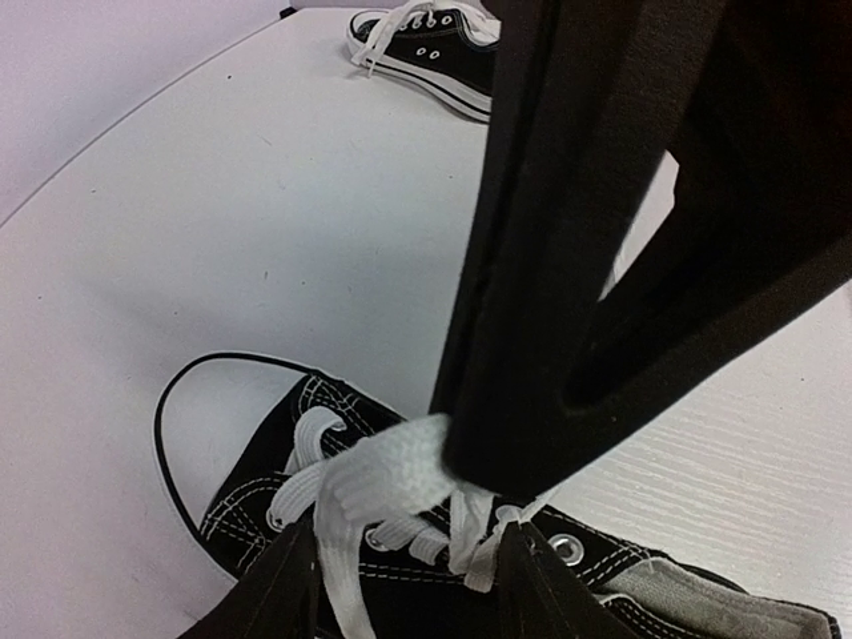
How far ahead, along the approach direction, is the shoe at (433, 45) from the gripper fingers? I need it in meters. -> 0.347 m or so.
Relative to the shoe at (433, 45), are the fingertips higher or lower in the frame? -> The fingertips are lower in the frame.
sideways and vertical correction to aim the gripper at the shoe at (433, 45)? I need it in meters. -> Adjust 0.015 m to the right and 0.145 m up.
